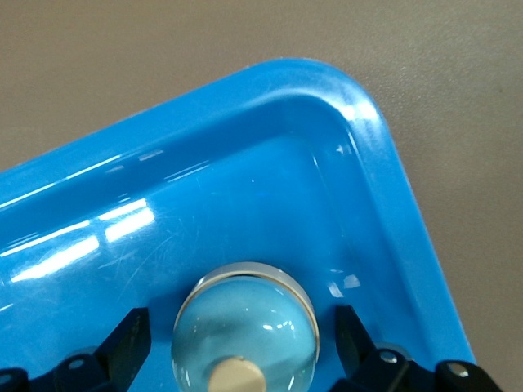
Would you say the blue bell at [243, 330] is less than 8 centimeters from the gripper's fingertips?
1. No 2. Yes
2
